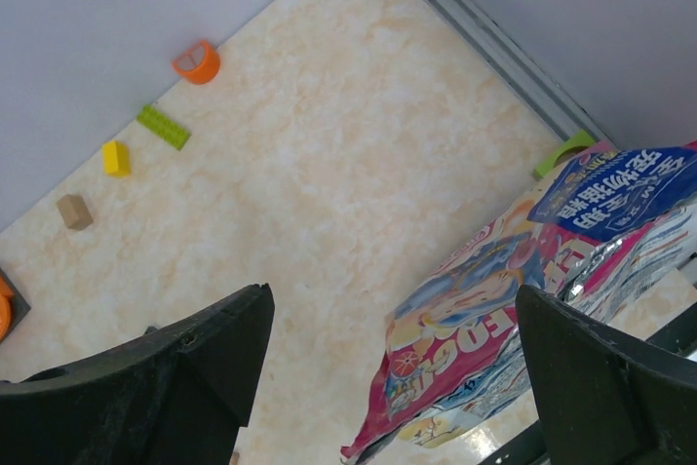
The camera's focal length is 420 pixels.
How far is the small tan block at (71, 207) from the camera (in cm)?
63.6
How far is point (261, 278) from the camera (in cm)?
58.8
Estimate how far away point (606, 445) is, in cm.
8.4
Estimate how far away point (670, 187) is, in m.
0.234
